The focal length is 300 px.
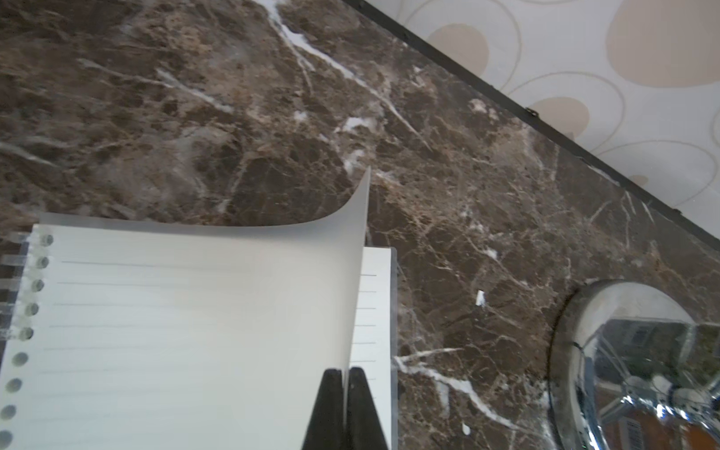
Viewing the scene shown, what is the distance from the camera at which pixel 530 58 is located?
9.84 inches

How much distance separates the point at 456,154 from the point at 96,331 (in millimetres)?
235

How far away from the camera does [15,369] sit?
12.1 centimetres

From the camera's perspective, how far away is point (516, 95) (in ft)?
0.919

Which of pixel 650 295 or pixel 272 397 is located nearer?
pixel 272 397

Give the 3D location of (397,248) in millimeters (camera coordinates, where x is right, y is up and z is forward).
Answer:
(23, -14, 195)

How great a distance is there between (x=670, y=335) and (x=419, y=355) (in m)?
0.192

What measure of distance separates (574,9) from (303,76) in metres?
0.194

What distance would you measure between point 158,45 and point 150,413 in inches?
7.34

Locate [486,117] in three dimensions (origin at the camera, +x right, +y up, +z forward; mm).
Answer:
(100, 81, 243)

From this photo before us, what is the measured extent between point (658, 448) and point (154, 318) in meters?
0.319

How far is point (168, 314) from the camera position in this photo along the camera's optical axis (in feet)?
0.464

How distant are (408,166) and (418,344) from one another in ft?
0.358

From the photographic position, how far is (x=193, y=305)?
145 mm

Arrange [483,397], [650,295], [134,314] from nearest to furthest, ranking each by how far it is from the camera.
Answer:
[134,314]
[483,397]
[650,295]

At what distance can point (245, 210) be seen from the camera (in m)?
0.167

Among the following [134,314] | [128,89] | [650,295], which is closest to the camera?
[134,314]

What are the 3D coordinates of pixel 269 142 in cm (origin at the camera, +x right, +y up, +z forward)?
(-5.6, 4.7, 17.9)

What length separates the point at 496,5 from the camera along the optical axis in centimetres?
22.5

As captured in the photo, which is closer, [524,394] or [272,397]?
[272,397]

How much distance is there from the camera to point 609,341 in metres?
0.212

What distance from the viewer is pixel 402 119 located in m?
0.216

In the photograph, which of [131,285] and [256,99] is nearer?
[131,285]
